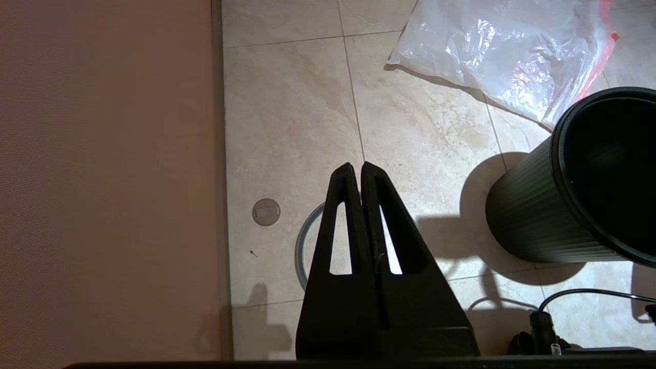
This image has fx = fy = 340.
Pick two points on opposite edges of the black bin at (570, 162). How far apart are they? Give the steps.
True size ≈ 25.0 cm
Edges: (570, 106), (570, 262)
Apparent size = 262 − 106 = 156 px
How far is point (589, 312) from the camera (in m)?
0.645
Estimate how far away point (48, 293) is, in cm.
24.7
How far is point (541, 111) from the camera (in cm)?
76.5
